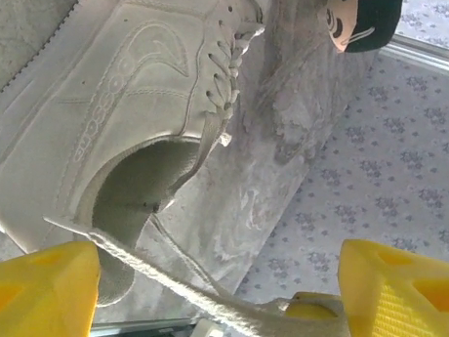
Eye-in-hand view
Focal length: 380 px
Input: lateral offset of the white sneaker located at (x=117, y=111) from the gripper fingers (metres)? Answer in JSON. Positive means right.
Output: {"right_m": -0.050}
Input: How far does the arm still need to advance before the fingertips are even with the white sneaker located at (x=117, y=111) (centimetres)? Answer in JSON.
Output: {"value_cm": 10.4}
